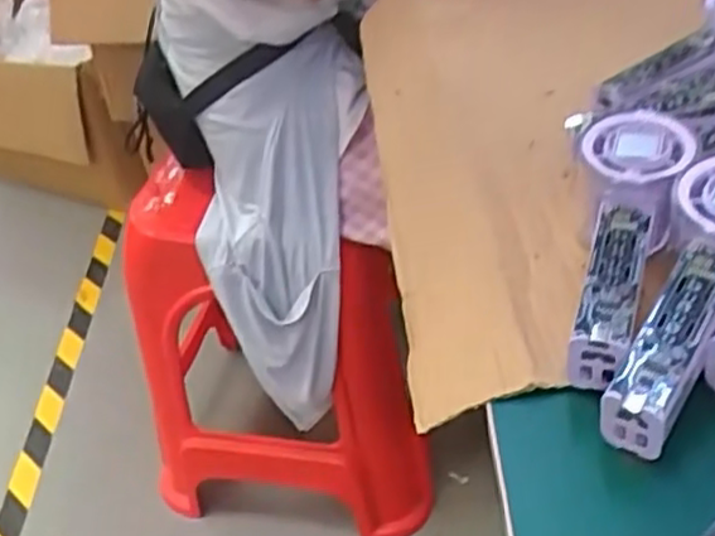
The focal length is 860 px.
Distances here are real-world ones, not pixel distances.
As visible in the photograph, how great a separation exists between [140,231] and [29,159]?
1300 millimetres

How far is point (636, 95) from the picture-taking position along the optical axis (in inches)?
20.28

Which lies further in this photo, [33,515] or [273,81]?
[33,515]

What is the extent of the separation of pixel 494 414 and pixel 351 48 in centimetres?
64.2

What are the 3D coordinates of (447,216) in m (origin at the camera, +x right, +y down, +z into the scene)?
(0.054, -0.031, 0.514)

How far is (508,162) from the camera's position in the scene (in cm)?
53.8

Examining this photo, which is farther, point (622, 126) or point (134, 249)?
point (134, 249)

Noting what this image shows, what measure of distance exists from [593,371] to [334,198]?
23.03 inches

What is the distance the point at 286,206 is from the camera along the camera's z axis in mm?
943

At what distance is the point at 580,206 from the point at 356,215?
0.482 metres

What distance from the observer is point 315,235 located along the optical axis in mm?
951

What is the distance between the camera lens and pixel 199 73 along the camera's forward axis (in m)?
0.992

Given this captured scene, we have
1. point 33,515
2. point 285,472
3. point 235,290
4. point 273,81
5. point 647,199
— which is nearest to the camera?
point 647,199

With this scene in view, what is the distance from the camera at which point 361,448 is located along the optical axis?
3.715ft

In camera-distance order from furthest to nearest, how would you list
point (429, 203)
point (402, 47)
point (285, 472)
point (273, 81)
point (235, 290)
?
1. point (285, 472)
2. point (235, 290)
3. point (273, 81)
4. point (402, 47)
5. point (429, 203)

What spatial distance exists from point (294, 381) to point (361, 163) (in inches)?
12.05

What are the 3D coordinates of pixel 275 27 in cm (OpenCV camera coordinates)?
(-8.4, -24.6, 88.3)

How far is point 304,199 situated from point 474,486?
572 millimetres

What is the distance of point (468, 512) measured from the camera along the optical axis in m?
1.201

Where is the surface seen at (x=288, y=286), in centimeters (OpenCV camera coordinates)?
(-7.9, 2.2, 97.8)

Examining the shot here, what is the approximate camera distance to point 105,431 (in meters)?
1.593

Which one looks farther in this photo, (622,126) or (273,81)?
(273,81)

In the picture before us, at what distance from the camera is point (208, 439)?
1194mm
